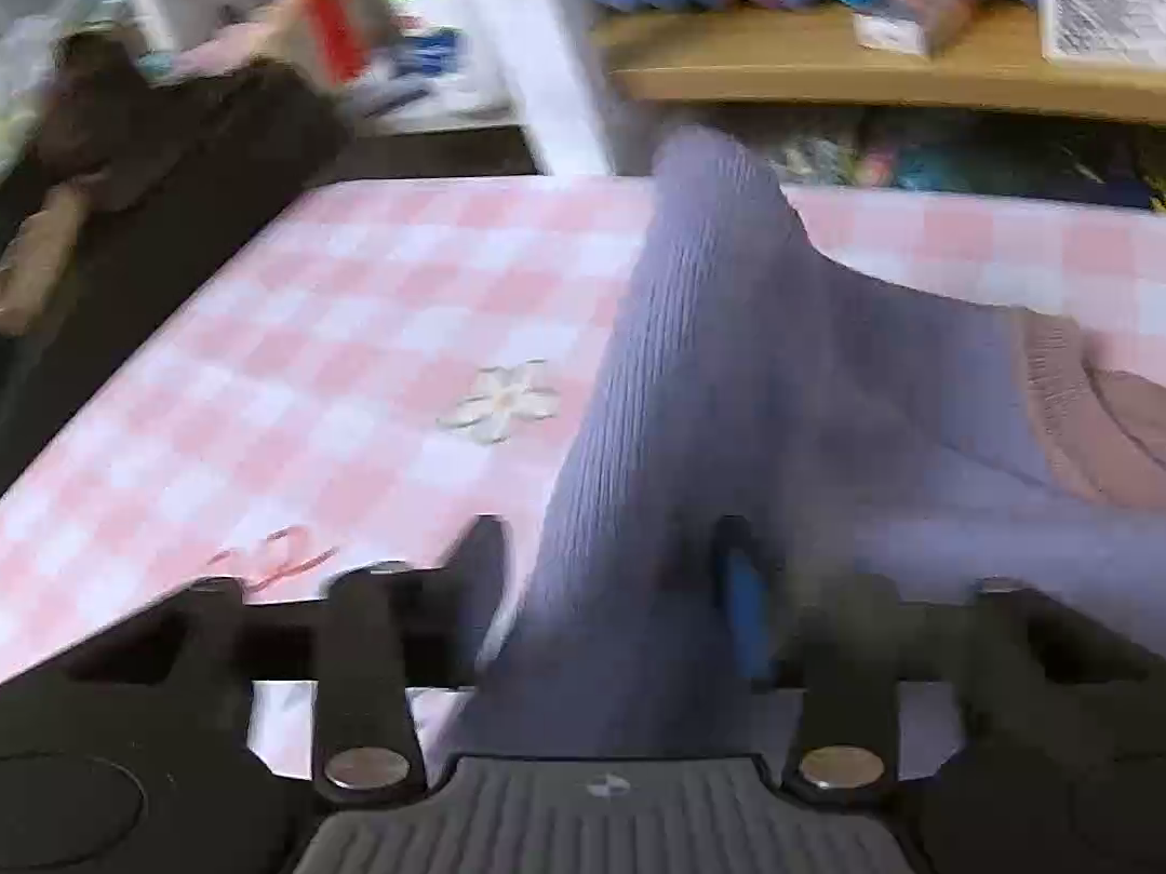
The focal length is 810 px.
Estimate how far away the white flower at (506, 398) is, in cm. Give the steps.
Real size ≈ 3.5 cm
Edges: (450, 428), (542, 380)
Apparent size = √((542 - 450)² + (428 - 380)²) = 104 px
Depth = focal length · real size / apparent size = 810 · 3.5 / 104 = 27.3 cm
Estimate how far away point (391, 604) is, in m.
0.086
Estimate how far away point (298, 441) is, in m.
0.284
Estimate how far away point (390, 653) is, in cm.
7.4
